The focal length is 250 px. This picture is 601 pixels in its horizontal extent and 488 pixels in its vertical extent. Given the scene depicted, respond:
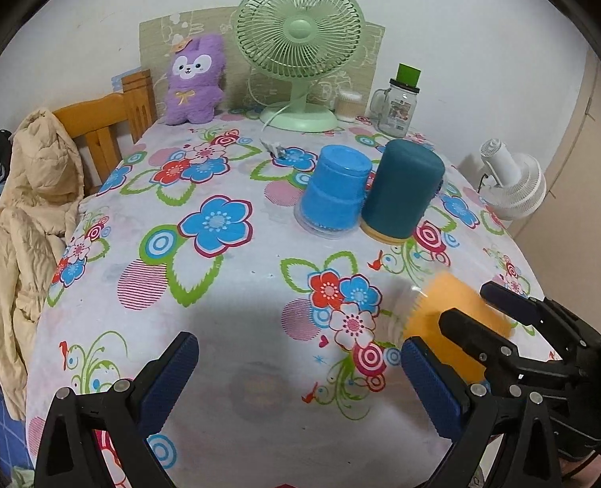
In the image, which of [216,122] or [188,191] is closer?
[188,191]

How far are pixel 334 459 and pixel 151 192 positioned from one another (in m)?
0.366

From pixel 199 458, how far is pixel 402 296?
0.230 m

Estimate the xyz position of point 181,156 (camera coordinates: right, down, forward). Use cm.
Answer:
(-20.0, -15.3, 36.3)

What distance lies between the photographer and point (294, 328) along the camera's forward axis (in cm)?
19.2

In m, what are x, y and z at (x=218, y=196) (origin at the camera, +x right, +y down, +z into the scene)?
(-0.104, -0.061, 0.296)

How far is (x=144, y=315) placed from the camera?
0.179 meters

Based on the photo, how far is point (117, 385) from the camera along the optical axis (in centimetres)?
5.7

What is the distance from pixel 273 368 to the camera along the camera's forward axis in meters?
0.167

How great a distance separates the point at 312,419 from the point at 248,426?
0.047 meters

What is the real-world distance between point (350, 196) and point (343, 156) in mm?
41

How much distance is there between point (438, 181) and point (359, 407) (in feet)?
0.711

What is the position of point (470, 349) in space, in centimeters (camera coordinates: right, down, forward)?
(9.4, 5.6, 10.1)

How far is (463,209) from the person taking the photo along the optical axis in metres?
0.361

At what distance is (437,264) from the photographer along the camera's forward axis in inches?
10.24

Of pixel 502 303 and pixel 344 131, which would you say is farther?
pixel 344 131

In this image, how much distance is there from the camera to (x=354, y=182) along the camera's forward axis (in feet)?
0.743

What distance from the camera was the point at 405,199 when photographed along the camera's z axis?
22.6 centimetres

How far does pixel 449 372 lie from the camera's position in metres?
0.072

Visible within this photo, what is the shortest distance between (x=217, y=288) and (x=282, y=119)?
393 mm

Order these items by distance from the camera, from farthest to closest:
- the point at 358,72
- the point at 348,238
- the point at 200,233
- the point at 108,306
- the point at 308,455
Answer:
the point at 358,72 > the point at 348,238 > the point at 200,233 > the point at 108,306 > the point at 308,455

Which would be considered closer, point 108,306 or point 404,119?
point 108,306

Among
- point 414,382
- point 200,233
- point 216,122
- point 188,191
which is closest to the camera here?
point 414,382
